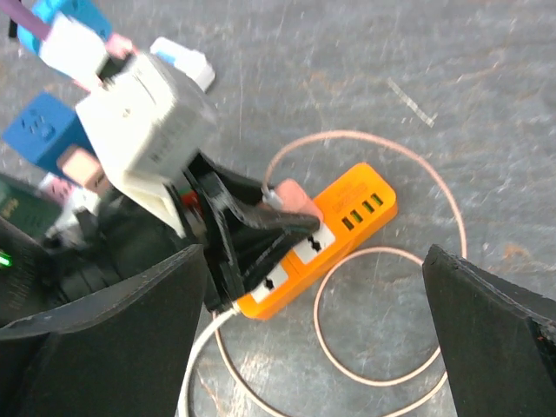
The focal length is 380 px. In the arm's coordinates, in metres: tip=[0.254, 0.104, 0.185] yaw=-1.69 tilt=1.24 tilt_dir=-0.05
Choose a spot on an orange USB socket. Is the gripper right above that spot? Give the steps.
Orange USB socket: at (357, 201)
Going straight down, the gripper lands at: (362, 300)
Error right in the image ≈ 0.002 m
Error up in the image ≈ 0.076 m
Image right, in the arm's axes = (cos(yaw), sin(yaw)) = (cos(-1.69), sin(-1.69)) = (-0.119, -0.993)
Image up, in the arm's axes = (-sin(yaw), cos(yaw)) = (0.993, -0.119)
Move = error right × image right + error up × image up = 0.002 × (-0.119, -0.993) + 0.076 × (0.993, -0.119) = (0.075, -0.011) m
New position = tip + move = (0.254, 0.104) + (0.075, -0.011) = (0.329, 0.093) m
Distance to move = √(0.075² + (-0.011)²) = 0.076 m
Lined up (within 0.02 m)? 0.076 ≥ 0.02, so no
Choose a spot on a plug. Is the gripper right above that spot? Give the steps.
Plug: at (45, 129)
Going straight down, the gripper lands at: (362, 300)
Error right in the image ≈ -0.267 m
Error up in the image ≈ 0.145 m
Image right, in the arm's axes = (cos(yaw), sin(yaw)) = (cos(-1.69), sin(-1.69)) = (-0.119, -0.993)
Image up, in the arm's axes = (-sin(yaw), cos(yaw)) = (0.993, -0.119)
Move = error right × image right + error up × image up = -0.267 × (-0.119, -0.993) + 0.145 × (0.993, -0.119) = (0.176, 0.248) m
New position = tip + move = (0.254, 0.104) + (0.176, 0.248) = (0.430, 0.352) m
Distance to move = √(0.176² + 0.248²) = 0.304 m
Lined up (within 0.02 m)? 0.304 ≥ 0.02, so no
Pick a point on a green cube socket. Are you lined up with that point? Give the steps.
Green cube socket: at (9, 195)
Going straight down, the gripper lands at: (362, 300)
Error right in the image ≈ -0.299 m
Error up in the image ≈ 0.088 m
Image right, in the arm's axes = (cos(yaw), sin(yaw)) = (cos(-1.69), sin(-1.69)) = (-0.119, -0.993)
Image up, in the arm's axes = (-sin(yaw), cos(yaw)) = (0.993, -0.119)
Move = error right × image right + error up × image up = -0.299 × (-0.119, -0.993) + 0.088 × (0.993, -0.119) = (0.123, 0.286) m
New position = tip + move = (0.254, 0.104) + (0.123, 0.286) = (0.377, 0.390) m
Distance to move = √(0.123² + 0.286²) = 0.311 m
Lined up (within 0.02 m)? 0.311 ≥ 0.02, so no
